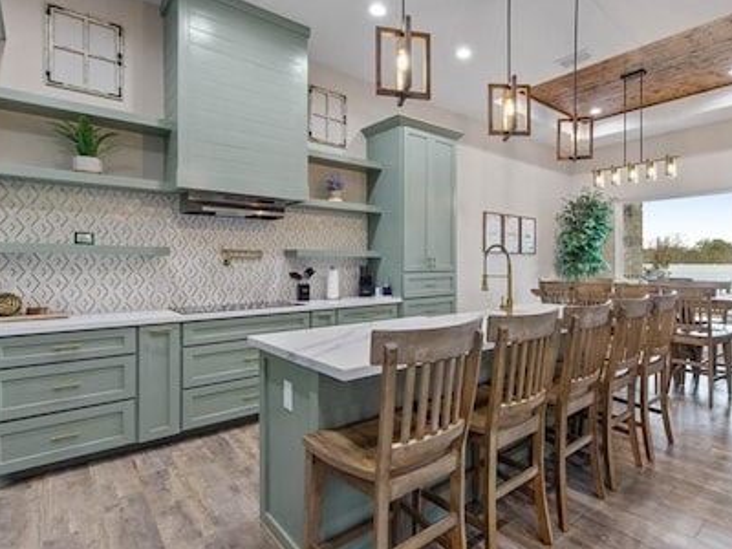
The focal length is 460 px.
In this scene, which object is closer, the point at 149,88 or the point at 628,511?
the point at 628,511

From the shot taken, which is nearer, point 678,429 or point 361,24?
point 678,429

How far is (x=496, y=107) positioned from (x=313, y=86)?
204 centimetres

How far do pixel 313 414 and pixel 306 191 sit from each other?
2.54 metres

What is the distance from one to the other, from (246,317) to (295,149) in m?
1.44

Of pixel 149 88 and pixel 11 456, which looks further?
pixel 149 88

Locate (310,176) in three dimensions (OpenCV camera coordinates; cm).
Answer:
(-49, -96, 466)

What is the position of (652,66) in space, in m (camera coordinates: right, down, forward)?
(3.08, -2.24, 4.44)

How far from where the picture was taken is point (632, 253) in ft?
21.4

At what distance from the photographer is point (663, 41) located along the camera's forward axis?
3.85 meters

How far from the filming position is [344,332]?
7.79ft

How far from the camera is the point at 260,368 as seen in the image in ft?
7.53

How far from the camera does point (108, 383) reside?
10.6 feet

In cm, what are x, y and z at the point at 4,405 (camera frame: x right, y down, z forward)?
(-194, 72, 298)

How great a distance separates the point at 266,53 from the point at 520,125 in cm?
221

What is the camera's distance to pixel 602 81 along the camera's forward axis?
4894mm

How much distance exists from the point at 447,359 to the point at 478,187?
5.00 metres

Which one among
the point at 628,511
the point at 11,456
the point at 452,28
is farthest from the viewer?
the point at 452,28

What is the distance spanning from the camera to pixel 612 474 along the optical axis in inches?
92.0

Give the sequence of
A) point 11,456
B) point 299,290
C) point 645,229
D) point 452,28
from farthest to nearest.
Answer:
1. point 645,229
2. point 299,290
3. point 452,28
4. point 11,456

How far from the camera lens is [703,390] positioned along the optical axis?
3993 millimetres

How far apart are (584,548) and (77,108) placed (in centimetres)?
390

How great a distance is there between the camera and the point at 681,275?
5.90 m
